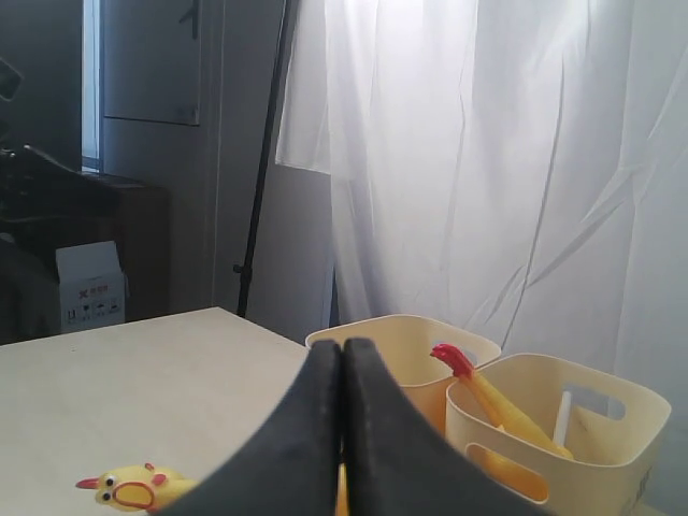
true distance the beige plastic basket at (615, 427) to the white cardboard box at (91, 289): 1523 mm
